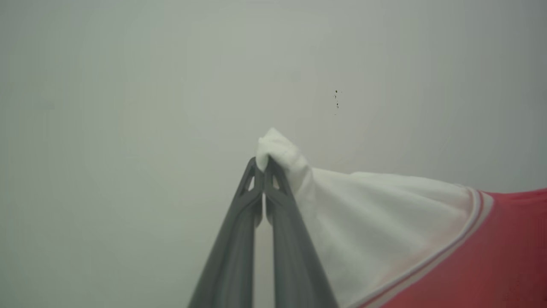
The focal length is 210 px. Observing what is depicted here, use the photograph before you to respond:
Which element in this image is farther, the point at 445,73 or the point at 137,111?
the point at 445,73

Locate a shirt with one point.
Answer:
(508, 261)

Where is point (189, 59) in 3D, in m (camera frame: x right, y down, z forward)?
(-0.142, -0.150, 0.355)

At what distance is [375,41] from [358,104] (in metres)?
0.133

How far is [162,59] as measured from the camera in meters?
0.347

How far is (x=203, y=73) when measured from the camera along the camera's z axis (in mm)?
359

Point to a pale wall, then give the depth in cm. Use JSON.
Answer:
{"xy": [127, 107], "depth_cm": 33.3}

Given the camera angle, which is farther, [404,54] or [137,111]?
[404,54]

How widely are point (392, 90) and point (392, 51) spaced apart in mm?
81

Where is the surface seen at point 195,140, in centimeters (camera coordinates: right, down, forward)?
(-13.1, -1.2, 35.8)

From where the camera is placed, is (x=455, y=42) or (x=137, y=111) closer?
(x=137, y=111)

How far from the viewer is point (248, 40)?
0.374 m

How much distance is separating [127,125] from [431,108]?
57.3 cm

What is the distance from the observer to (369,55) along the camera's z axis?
1.379ft

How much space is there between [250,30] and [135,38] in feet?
0.633

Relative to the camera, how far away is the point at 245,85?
37.3cm

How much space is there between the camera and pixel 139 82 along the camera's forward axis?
1.112 ft

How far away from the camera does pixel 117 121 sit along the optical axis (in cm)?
33.0

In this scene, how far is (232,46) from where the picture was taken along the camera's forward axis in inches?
14.53
